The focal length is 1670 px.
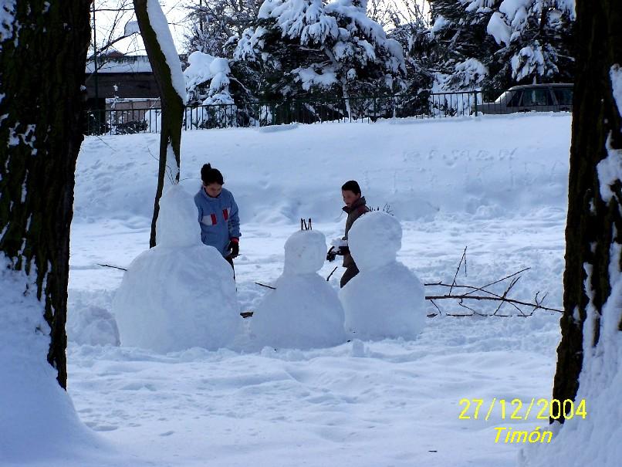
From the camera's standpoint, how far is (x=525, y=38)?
52437mm

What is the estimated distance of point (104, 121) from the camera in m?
49.9

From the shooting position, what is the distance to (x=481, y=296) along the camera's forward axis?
1517 centimetres

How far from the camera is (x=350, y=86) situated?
53.9 metres

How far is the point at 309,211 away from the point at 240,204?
181cm

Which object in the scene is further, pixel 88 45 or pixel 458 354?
pixel 458 354

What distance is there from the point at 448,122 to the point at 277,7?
1225cm

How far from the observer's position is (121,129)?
50469 mm

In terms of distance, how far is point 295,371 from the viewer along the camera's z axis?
10242 mm

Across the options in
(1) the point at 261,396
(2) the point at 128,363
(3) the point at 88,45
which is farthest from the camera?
(2) the point at 128,363

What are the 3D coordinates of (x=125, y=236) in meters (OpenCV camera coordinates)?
(-3.52, 0.06, 31.58)

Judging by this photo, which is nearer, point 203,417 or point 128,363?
point 203,417

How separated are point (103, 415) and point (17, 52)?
7.39ft

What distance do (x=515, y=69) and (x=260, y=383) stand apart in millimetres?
42225

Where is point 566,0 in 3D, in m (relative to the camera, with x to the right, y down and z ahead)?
(7.42, -6.78, 48.44)

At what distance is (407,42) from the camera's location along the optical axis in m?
62.6

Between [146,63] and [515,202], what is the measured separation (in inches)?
1218

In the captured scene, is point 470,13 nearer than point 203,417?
No

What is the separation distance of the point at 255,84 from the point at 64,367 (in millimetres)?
47492

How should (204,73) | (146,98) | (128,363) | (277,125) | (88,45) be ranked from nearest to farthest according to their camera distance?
(88,45) < (128,363) < (277,125) < (204,73) < (146,98)

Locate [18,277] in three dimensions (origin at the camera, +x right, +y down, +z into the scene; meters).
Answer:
(-1.16, 0.17, 6.60)

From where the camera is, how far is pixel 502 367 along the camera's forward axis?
1039 centimetres

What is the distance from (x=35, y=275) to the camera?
6.67m
